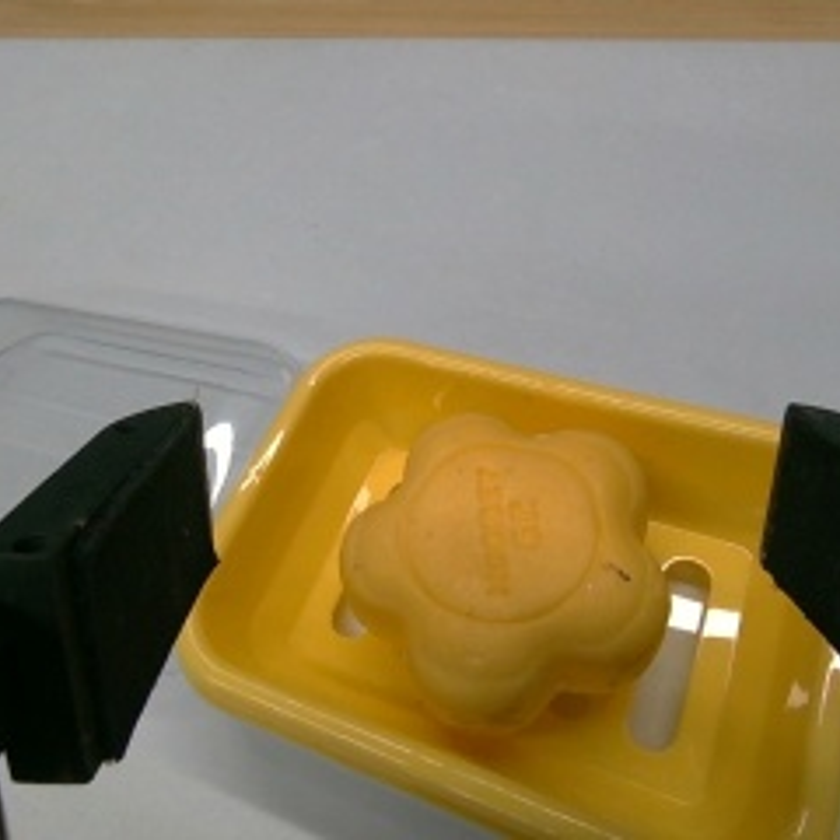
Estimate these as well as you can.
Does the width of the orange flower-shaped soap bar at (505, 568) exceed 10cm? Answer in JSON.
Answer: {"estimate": false}
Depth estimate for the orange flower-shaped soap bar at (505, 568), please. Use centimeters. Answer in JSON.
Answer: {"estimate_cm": 13.9}
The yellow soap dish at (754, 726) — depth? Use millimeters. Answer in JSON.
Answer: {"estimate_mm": 150}
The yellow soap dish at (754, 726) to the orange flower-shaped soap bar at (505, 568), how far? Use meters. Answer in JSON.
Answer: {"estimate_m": 0.062}
